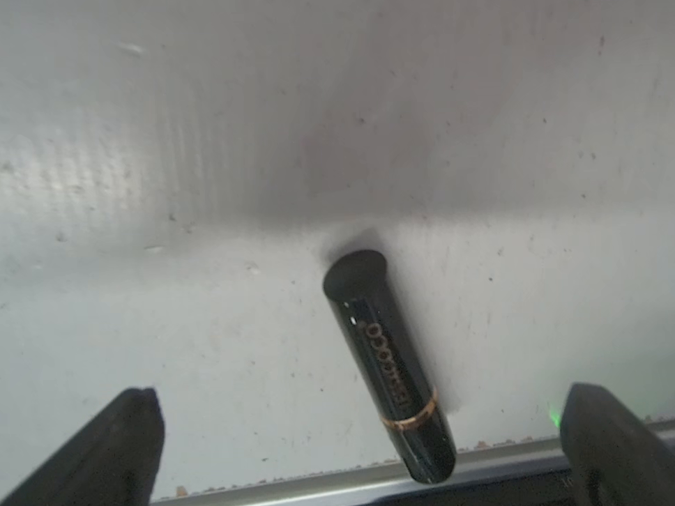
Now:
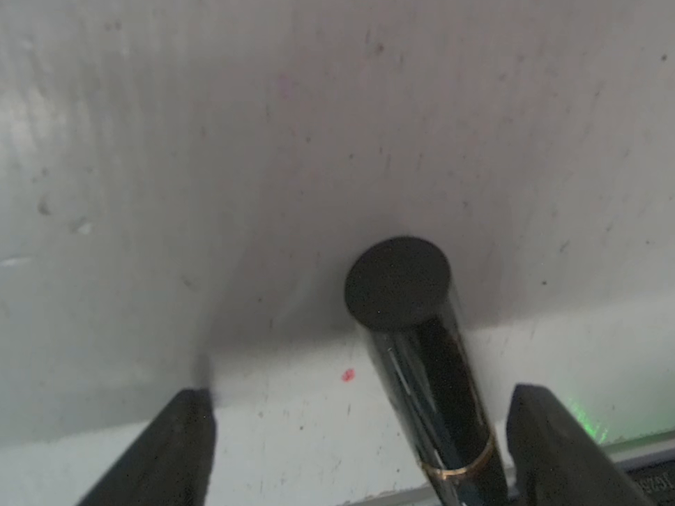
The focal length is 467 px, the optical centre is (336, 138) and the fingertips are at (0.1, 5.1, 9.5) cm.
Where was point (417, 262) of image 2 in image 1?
[364, 268]
